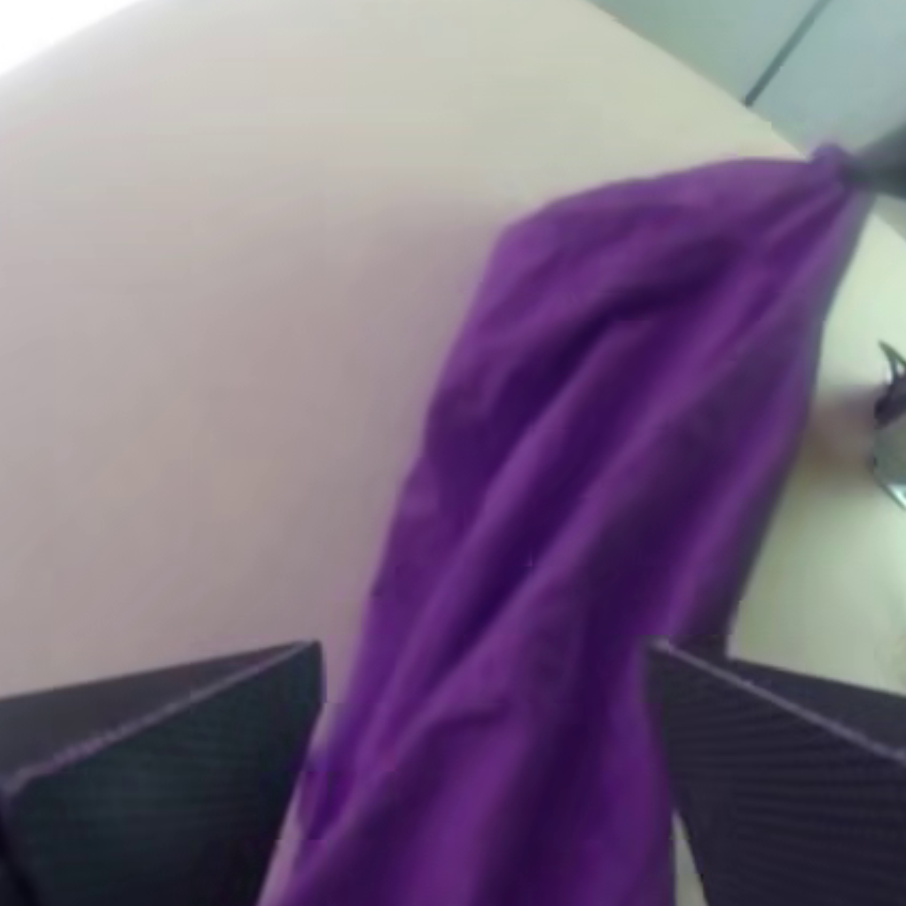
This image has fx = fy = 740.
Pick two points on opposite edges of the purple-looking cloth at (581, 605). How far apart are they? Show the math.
Physical span ≈ 15.0 cm
Edges: (383, 555), (708, 638)
Apparent span = √((708 - 383)² + (638 - 555)²) = 335 px
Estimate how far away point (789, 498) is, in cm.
42.5
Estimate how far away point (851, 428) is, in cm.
47.0
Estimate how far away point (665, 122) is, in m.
0.551
